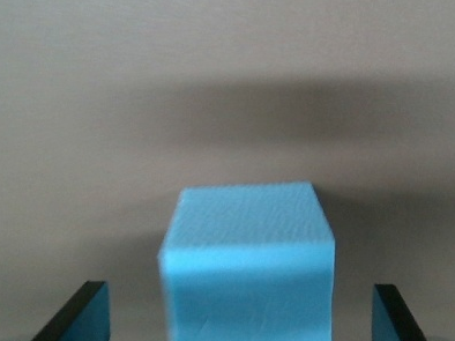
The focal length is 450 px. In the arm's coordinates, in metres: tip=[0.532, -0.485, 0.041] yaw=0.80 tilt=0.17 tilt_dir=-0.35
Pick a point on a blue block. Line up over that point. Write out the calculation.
Blue block: pixel (247, 298)
Spot straight below the gripper: (242, 292)
Error right in the image ≈ 0.002 m
Error up in the image ≈ 0.011 m
Image right, in the arm's axes = (cos(yaw), sin(yaw)) = (cos(0.80), sin(0.80)) = (0.697, 0.717)
Image up, in the arm's axes = (-sin(yaw), cos(yaw)) = (-0.717, 0.697)
Move = error right · image right + error up · image up = 0.002 · (0.697, 0.717) + 0.011 · (-0.717, 0.697) = (-0.006, 0.009) m
New position = tip + move = (0.532, -0.485) + (-0.006, 0.009) = (0.526, -0.476) m
Distance to move = √((-0.006)² + 0.009²) = 0.011 m
Lined up to begin with (within 0.02 m)? 0.011 < 0.02, so yes
